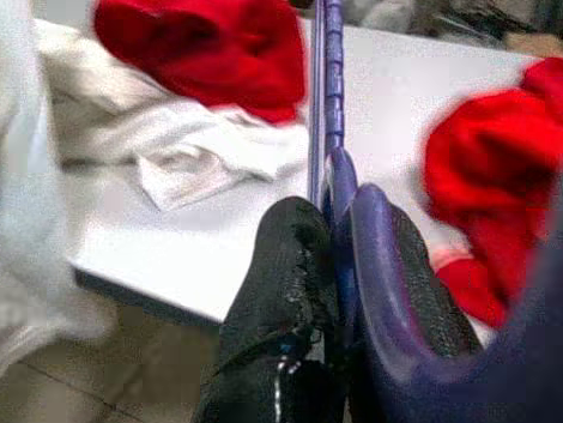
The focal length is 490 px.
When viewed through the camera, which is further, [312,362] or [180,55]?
[180,55]

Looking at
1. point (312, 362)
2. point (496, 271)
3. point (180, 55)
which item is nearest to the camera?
point (312, 362)

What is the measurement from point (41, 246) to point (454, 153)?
261 mm

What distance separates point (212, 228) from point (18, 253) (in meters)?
0.115

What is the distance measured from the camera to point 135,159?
0.365 m

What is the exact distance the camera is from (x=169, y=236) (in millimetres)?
314

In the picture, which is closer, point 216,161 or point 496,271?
point 496,271

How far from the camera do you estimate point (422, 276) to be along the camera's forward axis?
6.7cm

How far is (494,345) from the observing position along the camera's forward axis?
60mm

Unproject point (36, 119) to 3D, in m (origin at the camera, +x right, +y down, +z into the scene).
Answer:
(-0.138, -0.052, 0.273)

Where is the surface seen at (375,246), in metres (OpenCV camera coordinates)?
(0.013, 0.005, 0.068)

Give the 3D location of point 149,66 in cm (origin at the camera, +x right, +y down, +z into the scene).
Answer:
(-9.7, -10.6, 35.0)

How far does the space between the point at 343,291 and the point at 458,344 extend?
19 millimetres

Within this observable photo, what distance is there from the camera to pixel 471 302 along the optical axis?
0.852ft

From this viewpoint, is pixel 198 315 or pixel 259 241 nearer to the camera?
pixel 259 241

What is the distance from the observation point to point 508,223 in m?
0.278

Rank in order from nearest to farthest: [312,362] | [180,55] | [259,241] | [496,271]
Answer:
[312,362]
[259,241]
[496,271]
[180,55]

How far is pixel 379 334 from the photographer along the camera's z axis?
6.2 centimetres

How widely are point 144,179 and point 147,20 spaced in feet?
0.358

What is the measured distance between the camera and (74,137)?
0.367 m

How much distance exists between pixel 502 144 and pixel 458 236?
0.227ft

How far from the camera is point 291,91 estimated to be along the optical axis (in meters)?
0.431

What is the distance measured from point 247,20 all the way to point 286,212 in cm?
32.5
